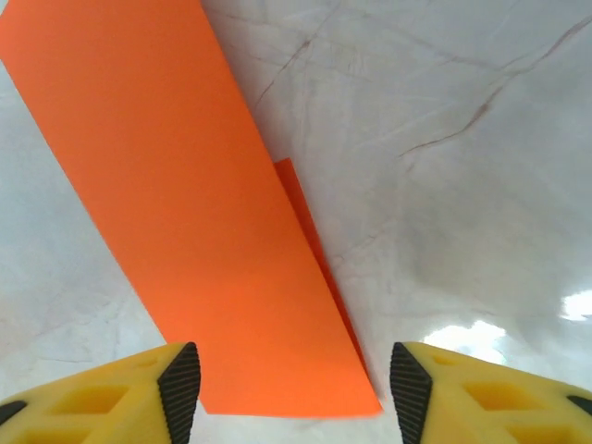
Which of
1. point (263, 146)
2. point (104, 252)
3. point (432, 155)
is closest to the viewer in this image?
point (432, 155)

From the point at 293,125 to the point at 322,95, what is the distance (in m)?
0.013

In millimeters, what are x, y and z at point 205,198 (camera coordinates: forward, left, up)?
(137, 32, 9)

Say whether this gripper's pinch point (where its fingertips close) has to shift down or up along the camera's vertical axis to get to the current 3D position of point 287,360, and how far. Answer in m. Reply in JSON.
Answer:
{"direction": "down", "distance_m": 0.019}

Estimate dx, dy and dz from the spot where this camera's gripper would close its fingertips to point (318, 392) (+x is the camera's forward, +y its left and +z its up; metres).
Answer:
(0.048, -0.010, -0.031)

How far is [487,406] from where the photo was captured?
0.236 feet

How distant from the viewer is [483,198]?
0.322 feet

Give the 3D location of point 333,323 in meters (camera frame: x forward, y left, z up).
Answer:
(0.129, -0.015, -0.036)

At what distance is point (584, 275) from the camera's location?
9.2 centimetres

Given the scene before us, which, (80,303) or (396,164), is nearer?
(396,164)

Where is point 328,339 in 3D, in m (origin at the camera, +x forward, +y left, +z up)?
(0.132, -0.014, -0.042)

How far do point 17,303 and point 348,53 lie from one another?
0.848ft

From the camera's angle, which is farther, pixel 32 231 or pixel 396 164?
pixel 32 231

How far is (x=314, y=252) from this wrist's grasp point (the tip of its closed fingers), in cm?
4.2

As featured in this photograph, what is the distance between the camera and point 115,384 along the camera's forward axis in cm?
7.0

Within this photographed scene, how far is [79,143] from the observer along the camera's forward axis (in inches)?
6.11

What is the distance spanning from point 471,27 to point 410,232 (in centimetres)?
5.6

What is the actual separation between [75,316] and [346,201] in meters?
0.180

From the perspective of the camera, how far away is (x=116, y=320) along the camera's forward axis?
0.625 feet

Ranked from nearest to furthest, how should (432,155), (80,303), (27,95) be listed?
(432,155) < (27,95) < (80,303)

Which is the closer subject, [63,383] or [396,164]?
[63,383]

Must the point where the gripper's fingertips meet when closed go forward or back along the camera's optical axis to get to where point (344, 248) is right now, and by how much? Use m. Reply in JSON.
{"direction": "forward", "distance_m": 0.028}

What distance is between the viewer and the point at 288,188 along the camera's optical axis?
0.123 meters

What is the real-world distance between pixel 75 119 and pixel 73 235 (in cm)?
6.6

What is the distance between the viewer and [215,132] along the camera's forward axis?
0.417 feet

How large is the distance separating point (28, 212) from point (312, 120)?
0.180m

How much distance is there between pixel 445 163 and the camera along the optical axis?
0.329 feet
